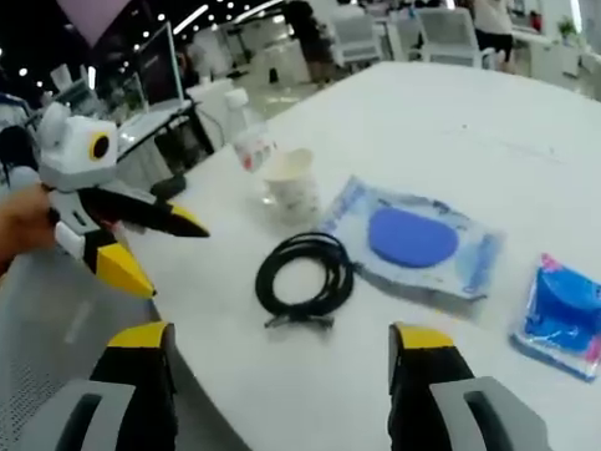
Would a gripper entering from the right border of the photo reach the blue disc sooner than one entering from the left border? Answer: yes
A crop window starts centred on the image; to move it farther from the blue disc, should it slide right or left? Answer: left
